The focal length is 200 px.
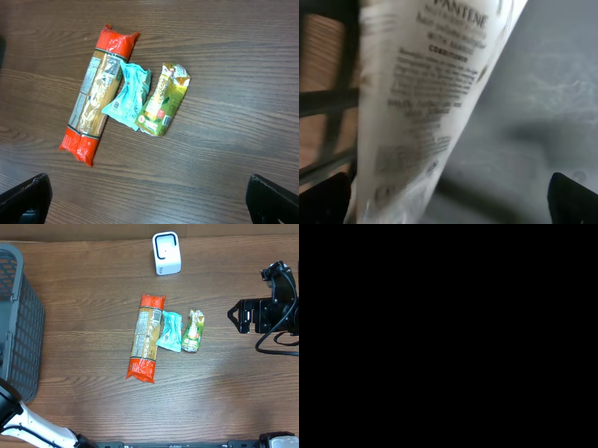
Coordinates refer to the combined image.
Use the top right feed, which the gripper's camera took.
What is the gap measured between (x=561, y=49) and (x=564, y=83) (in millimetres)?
16

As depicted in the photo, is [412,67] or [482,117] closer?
[412,67]

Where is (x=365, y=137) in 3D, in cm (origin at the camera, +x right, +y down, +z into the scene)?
(-2.6, 0.8, 6.4)

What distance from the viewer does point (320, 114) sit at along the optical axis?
3.12 inches

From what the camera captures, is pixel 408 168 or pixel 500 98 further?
pixel 500 98

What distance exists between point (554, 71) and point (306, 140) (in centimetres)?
11.3

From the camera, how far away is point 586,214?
2.66 inches

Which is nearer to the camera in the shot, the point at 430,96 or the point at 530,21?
the point at 430,96

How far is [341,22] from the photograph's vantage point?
6.9cm

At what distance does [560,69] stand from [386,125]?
0.273ft

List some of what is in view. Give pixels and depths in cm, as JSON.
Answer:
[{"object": "white conditioner tube", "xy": [427, 93], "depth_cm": 6.8}]

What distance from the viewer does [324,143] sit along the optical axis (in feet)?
0.290

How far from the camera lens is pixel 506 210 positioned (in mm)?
120

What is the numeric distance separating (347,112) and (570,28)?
108mm

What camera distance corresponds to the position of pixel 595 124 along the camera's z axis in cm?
9.9

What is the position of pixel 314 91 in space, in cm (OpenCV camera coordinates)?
(-4.9, -0.8, 7.2)

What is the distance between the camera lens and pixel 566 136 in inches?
4.05

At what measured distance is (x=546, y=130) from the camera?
104 mm
